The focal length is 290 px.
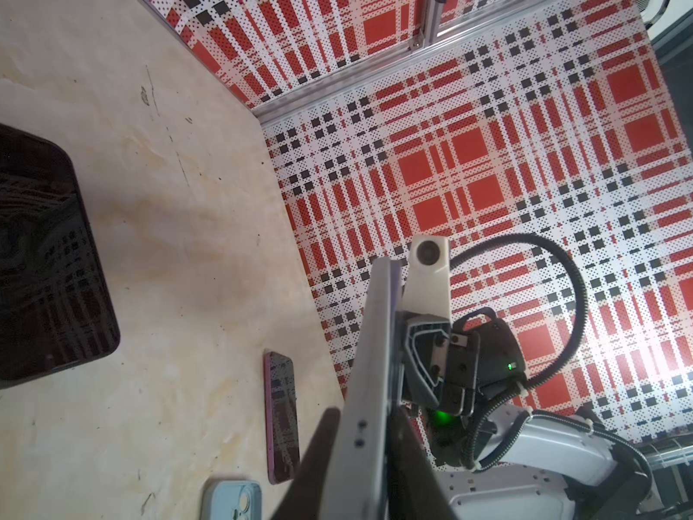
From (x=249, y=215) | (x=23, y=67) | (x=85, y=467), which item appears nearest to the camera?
(x=85, y=467)

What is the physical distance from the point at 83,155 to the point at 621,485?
2.127ft

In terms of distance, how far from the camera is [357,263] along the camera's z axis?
0.751 meters

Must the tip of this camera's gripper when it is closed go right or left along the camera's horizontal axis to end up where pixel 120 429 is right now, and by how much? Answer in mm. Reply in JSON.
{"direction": "left", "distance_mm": 161}

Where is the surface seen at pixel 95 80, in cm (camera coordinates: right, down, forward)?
(-23.5, -15.7, 28.7)

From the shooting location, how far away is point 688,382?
0.626 meters

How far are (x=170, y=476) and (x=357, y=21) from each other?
73.0 cm

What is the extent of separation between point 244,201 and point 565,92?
758mm

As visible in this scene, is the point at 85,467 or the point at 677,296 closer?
the point at 85,467

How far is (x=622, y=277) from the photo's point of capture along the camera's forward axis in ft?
2.112

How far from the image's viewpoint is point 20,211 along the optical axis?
19.0cm

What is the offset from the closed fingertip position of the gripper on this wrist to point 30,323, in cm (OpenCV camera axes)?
(-18.3, -1.6, 8.2)

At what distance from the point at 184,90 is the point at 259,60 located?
0.827 ft

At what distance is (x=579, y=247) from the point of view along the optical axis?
658 millimetres

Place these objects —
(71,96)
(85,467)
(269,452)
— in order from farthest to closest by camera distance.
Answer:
(269,452) → (71,96) → (85,467)

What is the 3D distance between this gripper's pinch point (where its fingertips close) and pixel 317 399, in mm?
491

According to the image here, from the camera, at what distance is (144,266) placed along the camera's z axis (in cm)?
27.5

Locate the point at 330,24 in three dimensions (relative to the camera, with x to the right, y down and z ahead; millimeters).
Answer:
(-31, -444, 590)

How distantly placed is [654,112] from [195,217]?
0.964 meters

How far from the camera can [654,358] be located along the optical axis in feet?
2.088

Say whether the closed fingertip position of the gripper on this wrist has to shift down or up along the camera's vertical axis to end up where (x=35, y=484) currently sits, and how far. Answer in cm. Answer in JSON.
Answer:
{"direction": "down", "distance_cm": 6.1}

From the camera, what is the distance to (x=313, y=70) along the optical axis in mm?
692

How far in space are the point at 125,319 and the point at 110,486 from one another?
0.105 metres

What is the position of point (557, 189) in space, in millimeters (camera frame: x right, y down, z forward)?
(500, -157, 665)

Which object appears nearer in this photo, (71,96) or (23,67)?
(23,67)

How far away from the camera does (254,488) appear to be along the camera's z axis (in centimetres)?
31.1

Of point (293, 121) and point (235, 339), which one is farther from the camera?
point (293, 121)
